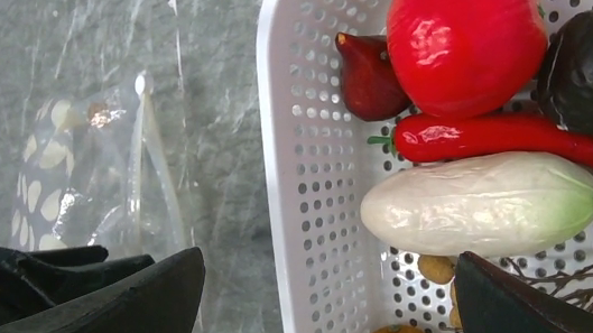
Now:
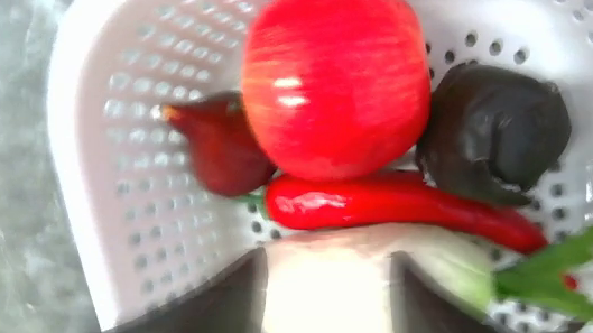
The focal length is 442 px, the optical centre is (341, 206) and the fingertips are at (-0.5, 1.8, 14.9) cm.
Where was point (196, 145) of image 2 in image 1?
[352, 71]
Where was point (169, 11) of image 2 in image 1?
out of view
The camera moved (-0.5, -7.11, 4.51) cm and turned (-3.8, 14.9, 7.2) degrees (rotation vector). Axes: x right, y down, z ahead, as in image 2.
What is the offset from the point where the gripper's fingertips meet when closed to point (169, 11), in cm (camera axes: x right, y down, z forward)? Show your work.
Same point in image 1: out of view, so can't triangulate
Depth ≈ 17.7 cm
Right of the camera = (x - centre x) × depth / focal length = (169 - 341) × 17.7 / 442 = -6.9 cm
Down from the camera = (y - centre y) × depth / focal length = (11 - 206) × 17.7 / 442 = -7.8 cm
From the fingertips = (right, down, depth) - fingertips = (-6.9, -7.8, 17.7) - (-0.5, 1.8, 14.9) = (-6.4, -9.6, 2.8) cm
Would closing now pinch that exact spot? no
